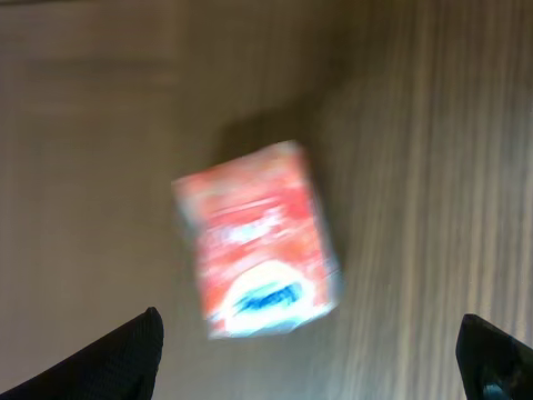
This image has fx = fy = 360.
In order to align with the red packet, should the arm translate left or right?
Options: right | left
left
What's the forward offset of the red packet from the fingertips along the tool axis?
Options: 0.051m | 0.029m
0.051m
